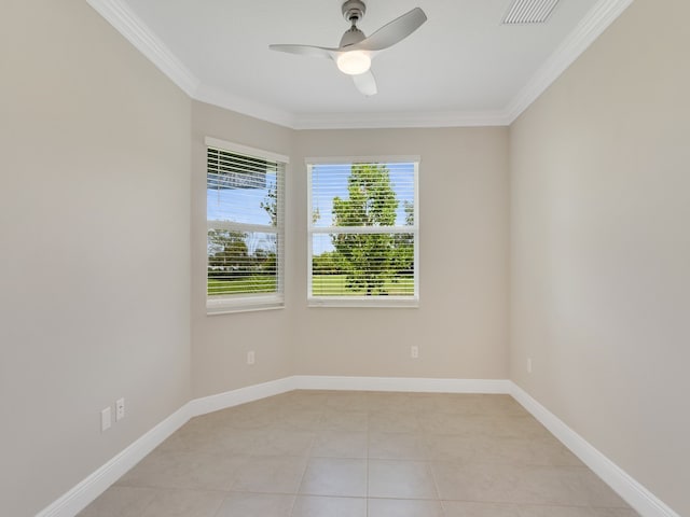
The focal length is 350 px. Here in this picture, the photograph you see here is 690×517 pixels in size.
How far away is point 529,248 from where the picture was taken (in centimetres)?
305

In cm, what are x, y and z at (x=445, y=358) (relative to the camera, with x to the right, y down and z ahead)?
(101, 100, 349)

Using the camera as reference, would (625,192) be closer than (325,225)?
Yes

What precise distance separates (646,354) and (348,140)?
289 centimetres

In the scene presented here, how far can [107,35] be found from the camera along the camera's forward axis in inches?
79.2

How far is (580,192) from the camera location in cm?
231

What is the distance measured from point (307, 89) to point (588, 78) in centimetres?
205

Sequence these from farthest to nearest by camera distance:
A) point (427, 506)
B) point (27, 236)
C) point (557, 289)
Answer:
point (557, 289)
point (427, 506)
point (27, 236)

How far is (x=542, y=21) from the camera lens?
2.12 m

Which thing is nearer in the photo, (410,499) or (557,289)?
(410,499)

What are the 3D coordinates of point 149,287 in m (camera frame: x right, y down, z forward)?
(-1.34, 0.20, 2.39)

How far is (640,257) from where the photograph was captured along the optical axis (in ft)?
5.85

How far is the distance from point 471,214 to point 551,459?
213 cm

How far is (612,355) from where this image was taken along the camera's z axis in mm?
1993

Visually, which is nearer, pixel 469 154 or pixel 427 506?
pixel 427 506

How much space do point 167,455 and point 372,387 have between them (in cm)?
189

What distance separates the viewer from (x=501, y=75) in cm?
278

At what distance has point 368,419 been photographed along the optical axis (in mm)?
2887

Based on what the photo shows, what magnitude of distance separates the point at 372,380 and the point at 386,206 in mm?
1786

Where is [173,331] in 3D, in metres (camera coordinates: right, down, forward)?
(-1.32, 0.56, 2.68)

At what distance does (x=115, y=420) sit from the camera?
2.07m

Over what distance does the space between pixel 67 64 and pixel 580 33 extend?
2944mm

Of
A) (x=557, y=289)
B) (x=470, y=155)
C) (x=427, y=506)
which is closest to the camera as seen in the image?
(x=427, y=506)
